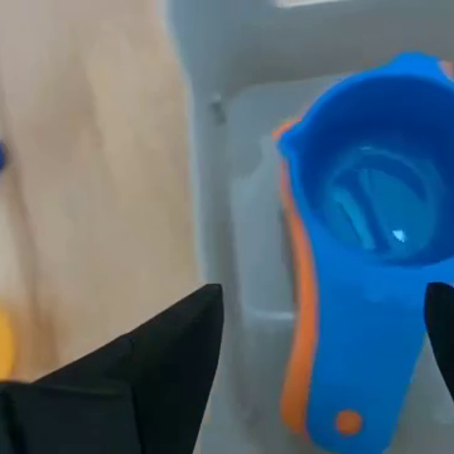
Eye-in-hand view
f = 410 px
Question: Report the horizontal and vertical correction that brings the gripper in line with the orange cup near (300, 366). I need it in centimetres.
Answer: 0.5cm to the left and 3.5cm down should do it.

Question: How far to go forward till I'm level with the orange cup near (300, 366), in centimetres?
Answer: Close to 1.6cm.

